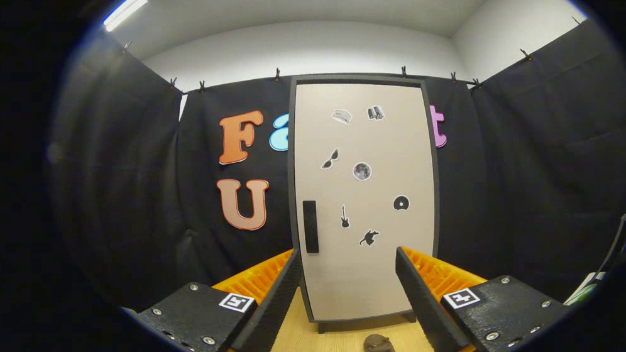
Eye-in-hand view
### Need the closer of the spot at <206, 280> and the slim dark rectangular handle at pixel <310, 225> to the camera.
The slim dark rectangular handle at pixel <310, 225>

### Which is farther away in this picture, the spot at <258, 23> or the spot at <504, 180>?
The spot at <258, 23>

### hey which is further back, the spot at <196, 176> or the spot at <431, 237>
The spot at <196, 176>

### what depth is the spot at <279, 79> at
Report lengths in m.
Approximately 1.038 meters

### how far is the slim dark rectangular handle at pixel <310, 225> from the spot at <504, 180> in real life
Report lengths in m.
Approximately 1.040 meters

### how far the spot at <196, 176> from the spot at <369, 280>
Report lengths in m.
Approximately 1.034 meters

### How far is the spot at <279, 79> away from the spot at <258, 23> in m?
Approximately 1.216 meters

